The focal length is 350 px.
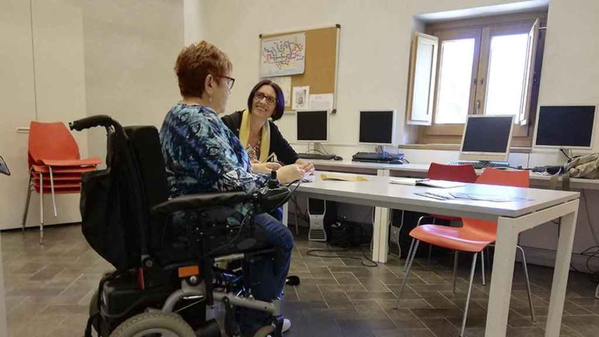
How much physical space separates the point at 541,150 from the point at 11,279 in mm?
3963

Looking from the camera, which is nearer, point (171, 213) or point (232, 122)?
point (171, 213)

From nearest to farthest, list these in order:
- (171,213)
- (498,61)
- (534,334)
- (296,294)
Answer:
(171,213), (534,334), (296,294), (498,61)

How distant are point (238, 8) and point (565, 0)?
11.1ft

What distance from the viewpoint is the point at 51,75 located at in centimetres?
338

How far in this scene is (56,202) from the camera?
3.53 m

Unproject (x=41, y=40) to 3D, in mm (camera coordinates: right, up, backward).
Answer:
(-2421, 1204, -3318)

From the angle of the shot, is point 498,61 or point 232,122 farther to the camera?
point 498,61

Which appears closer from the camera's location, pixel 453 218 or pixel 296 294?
pixel 296 294

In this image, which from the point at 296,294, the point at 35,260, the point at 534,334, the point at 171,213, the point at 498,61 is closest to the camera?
the point at 171,213

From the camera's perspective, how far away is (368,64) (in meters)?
3.63

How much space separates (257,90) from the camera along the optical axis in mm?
2088

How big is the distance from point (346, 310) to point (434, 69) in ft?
8.48

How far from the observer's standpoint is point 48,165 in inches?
122

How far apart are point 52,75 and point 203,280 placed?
3.28 m

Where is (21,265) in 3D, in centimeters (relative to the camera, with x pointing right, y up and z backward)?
(-195, -68, -249)

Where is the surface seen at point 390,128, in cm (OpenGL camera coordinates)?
(86, 38, -333)

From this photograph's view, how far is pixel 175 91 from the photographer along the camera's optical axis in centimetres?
433

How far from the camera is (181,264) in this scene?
44.8 inches

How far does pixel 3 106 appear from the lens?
3.19 metres

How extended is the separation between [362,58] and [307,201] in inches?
62.7

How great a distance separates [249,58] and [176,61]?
3.26m

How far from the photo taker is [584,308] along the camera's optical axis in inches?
83.0
